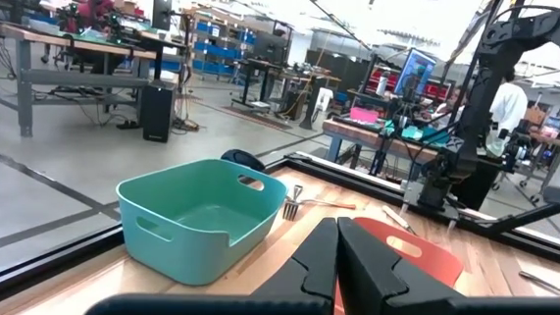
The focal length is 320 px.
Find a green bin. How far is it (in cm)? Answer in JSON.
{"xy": [194, 219], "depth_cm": 46.8}
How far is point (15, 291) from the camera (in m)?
0.278
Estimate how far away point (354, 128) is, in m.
1.872
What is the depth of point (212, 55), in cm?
519.6
